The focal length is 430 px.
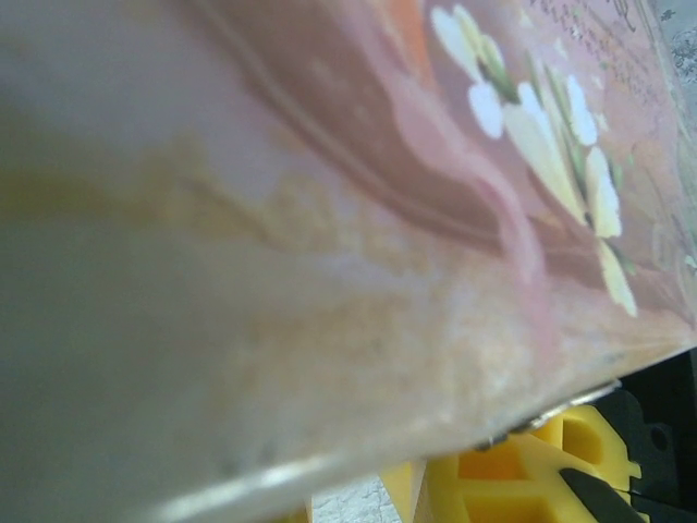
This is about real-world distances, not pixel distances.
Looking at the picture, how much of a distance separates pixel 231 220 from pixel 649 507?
12.8 cm

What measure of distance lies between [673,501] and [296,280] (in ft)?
0.423

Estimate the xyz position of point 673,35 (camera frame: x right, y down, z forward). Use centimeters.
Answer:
(39.5, -28.0, 52.3)

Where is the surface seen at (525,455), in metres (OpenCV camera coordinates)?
(0.026, 0.030, 0.065)

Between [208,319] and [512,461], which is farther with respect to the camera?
[512,461]

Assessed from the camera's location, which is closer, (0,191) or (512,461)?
(0,191)

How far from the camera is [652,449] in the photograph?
0.115 m

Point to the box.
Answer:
[327,218]

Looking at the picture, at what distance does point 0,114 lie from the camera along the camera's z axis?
3.0cm

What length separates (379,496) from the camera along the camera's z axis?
210 millimetres

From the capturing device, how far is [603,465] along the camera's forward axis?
0.354 ft

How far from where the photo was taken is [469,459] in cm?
6.5

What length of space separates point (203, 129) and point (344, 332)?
23mm

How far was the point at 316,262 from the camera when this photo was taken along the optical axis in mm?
41

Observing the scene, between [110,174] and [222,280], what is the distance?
1.2cm

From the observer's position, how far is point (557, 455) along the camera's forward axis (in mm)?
66

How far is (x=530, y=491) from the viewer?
56 mm

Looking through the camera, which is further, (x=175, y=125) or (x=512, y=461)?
(x=512, y=461)
